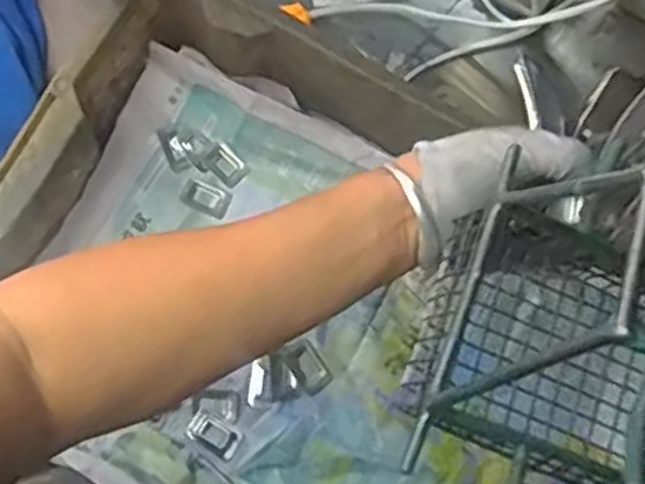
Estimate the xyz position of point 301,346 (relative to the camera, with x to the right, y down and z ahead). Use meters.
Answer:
(-0.017, 0.083, 0.676)

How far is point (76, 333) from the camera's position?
0.358m

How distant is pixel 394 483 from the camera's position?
65.9 centimetres

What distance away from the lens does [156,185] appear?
2.237ft

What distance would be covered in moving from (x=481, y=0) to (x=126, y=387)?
0.569 metres

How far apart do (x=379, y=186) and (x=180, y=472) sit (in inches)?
12.35

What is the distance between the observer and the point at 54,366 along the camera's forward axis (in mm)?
350

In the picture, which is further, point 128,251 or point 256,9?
point 256,9

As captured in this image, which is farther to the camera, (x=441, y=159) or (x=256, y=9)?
(x=256, y=9)

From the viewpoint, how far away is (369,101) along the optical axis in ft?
2.105

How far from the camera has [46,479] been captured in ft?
1.758

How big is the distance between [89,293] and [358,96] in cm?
33.2

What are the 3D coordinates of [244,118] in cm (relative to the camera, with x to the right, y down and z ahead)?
(-6.5, -10.3, 68.9)

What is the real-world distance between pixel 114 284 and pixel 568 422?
224 mm

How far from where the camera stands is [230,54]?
65.4cm

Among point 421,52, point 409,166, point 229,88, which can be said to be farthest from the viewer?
point 421,52

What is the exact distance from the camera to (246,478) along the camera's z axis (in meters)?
0.646

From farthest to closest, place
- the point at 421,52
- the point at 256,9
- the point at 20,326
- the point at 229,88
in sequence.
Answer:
the point at 421,52
the point at 229,88
the point at 256,9
the point at 20,326

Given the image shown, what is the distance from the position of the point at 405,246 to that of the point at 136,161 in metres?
0.332

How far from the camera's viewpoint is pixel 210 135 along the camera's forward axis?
0.700 meters

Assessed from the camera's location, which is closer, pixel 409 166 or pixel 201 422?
pixel 409 166

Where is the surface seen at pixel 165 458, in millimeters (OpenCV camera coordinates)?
(-118, 163, 627)

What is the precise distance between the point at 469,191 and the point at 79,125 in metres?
0.302
